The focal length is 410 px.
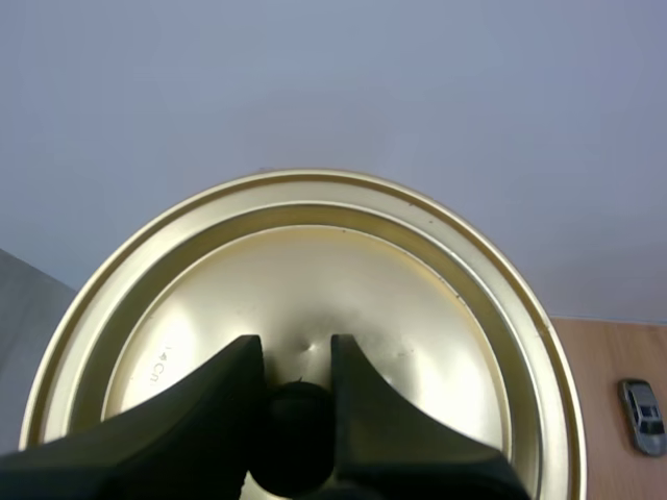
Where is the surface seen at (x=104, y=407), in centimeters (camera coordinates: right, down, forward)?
(-7.8, 5.2, 13.2)

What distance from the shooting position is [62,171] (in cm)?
27.5

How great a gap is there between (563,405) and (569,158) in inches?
6.12

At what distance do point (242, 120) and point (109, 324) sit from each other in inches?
5.14

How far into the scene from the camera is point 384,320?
0.139 metres

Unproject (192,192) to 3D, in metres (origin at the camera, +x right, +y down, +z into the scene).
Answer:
(-0.105, -0.040, 0.286)

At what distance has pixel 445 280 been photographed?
0.141m

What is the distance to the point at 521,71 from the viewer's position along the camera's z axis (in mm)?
178

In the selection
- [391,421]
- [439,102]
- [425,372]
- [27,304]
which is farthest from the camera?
[27,304]

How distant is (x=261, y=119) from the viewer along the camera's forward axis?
0.218m

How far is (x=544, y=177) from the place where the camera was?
0.788 ft

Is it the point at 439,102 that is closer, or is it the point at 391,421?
the point at 391,421

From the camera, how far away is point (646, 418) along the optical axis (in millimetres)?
364

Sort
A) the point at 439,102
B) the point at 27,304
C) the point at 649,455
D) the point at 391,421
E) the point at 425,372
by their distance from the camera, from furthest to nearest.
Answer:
the point at 27,304
the point at 649,455
the point at 439,102
the point at 425,372
the point at 391,421

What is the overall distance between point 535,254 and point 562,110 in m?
0.153

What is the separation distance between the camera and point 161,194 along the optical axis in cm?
29.3

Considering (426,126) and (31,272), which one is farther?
(31,272)

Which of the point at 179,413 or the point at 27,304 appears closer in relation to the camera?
the point at 179,413

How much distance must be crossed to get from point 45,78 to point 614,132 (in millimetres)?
290

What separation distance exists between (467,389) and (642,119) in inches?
6.53

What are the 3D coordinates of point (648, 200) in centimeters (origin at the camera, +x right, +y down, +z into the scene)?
(19.2, -3.0, 25.0)

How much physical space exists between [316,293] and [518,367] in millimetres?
70

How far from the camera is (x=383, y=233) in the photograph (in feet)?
0.475
